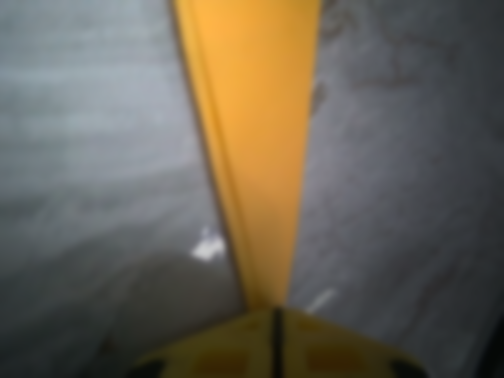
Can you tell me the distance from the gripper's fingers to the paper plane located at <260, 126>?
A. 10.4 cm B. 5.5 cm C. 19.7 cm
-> B
